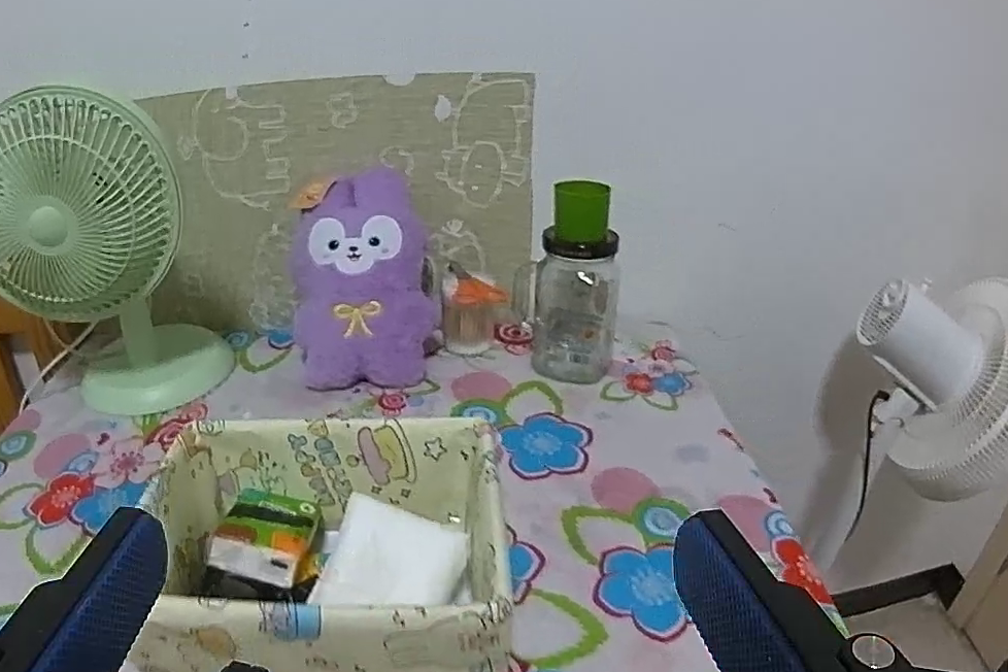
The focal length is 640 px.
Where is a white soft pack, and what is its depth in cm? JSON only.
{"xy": [394, 564], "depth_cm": 32.1}
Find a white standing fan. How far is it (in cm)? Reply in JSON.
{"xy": [940, 383], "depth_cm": 54.8}
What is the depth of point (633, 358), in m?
0.639
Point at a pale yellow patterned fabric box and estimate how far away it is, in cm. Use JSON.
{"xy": [342, 636], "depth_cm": 25.5}
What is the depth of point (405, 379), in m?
0.607
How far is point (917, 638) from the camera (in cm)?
92.9
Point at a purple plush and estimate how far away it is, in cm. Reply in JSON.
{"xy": [363, 286], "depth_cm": 59.1}
